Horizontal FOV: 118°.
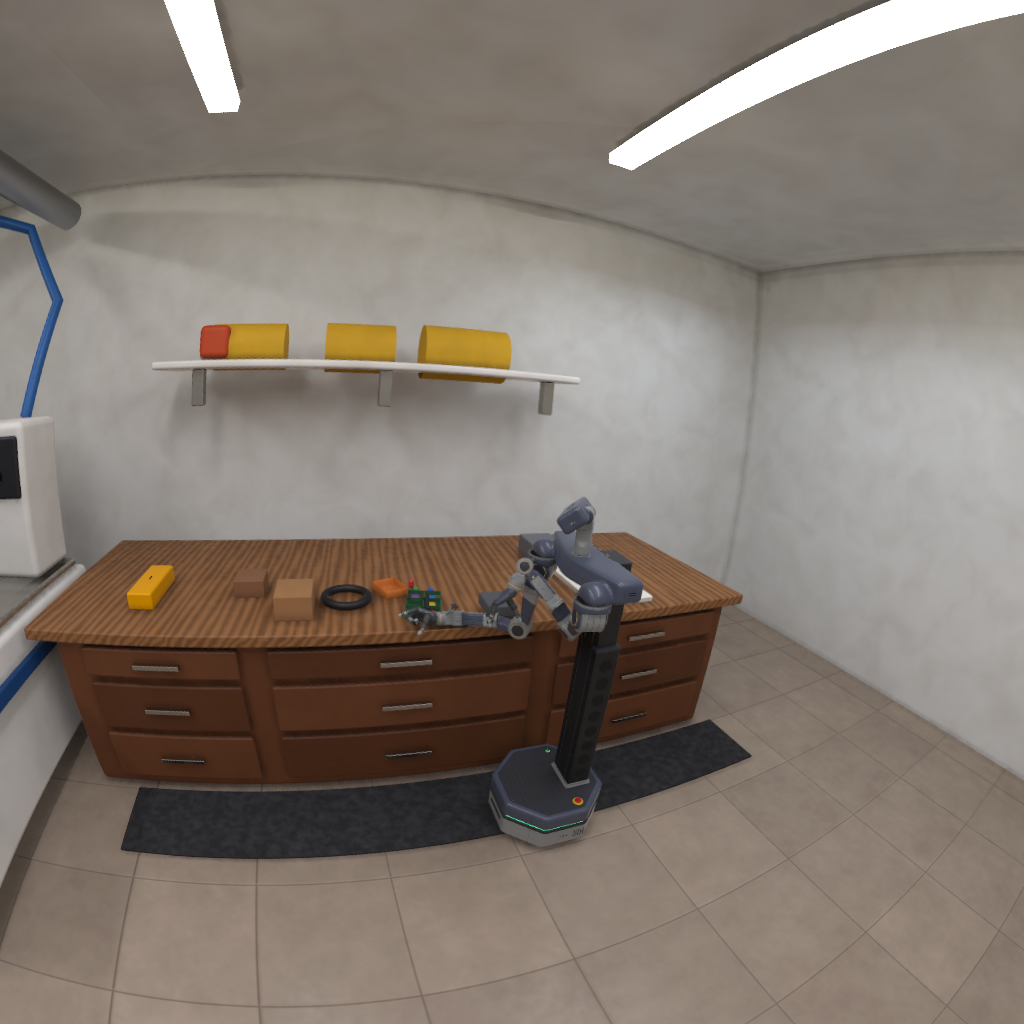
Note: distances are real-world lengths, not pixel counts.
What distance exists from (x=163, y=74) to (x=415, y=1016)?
4.117 m

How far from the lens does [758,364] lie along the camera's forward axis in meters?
4.576

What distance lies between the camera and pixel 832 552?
3796 mm

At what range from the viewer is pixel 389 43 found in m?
1.461

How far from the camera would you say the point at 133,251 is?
8.420 feet

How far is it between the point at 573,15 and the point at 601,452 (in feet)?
11.060

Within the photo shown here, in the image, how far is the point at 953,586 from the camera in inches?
104.01

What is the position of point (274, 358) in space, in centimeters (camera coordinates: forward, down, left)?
(269.6, -93.4, 144.5)

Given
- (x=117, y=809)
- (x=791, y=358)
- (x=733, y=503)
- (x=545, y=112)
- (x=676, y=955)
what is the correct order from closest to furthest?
(x=676, y=955) → (x=117, y=809) → (x=545, y=112) → (x=791, y=358) → (x=733, y=503)

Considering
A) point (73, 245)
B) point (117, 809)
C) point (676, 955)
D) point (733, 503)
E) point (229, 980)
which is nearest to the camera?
point (229, 980)

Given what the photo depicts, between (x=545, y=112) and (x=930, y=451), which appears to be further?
(x=930, y=451)

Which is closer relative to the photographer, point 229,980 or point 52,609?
point 229,980

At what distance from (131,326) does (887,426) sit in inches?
232.42

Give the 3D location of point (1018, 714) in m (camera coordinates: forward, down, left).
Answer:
(1.958, 1.413, -3.535)

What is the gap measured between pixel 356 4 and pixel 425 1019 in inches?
148.70

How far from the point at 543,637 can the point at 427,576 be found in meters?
0.767

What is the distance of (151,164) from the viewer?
7.210 ft

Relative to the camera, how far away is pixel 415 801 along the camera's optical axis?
2.181 m

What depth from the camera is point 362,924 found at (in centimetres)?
143.8

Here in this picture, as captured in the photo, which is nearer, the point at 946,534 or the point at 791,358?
the point at 946,534

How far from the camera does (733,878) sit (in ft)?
5.617

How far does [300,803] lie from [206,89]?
353.8 centimetres

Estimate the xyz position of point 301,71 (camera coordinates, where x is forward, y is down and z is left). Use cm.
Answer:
(159.1, -214.4, 102.5)
